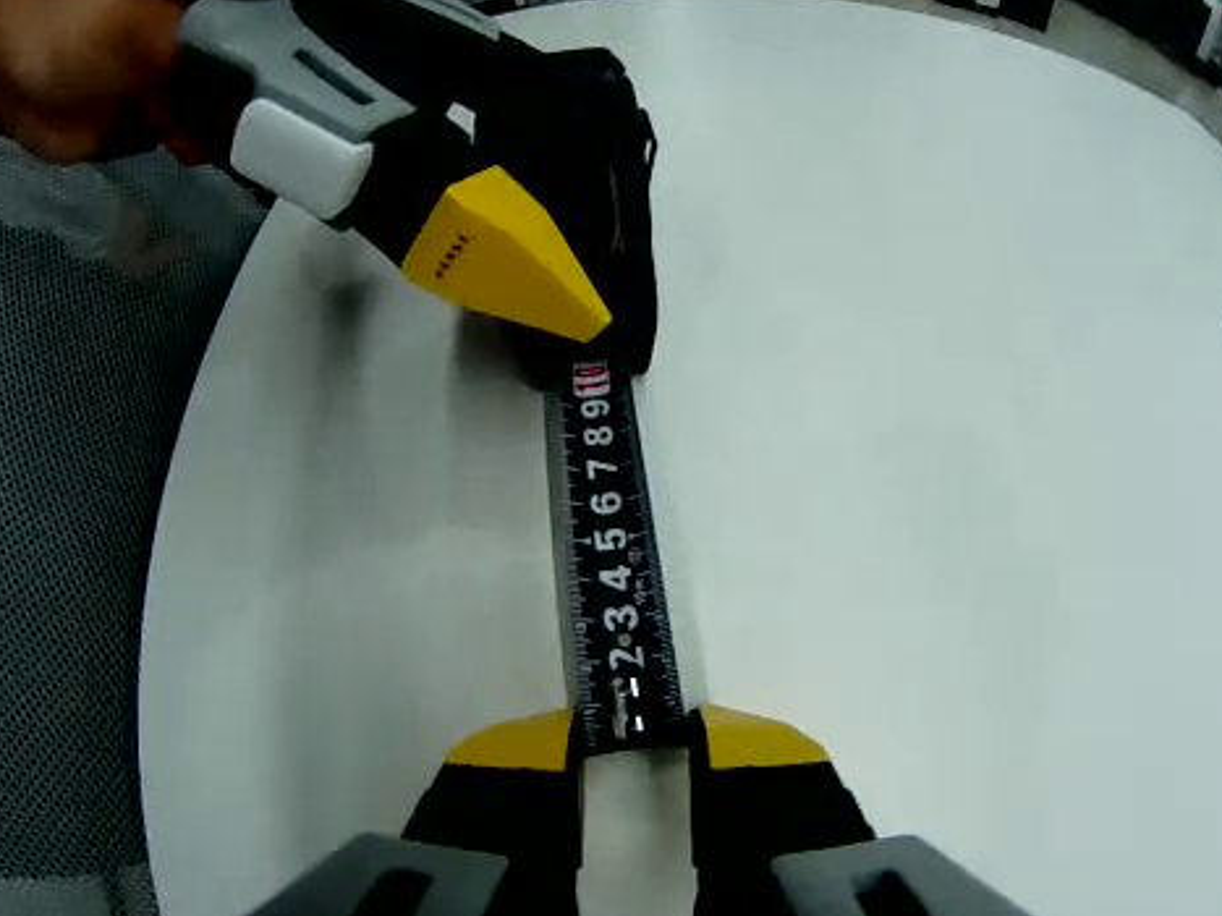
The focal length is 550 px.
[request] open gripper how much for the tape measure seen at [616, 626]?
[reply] Roughly 2.3 cm.
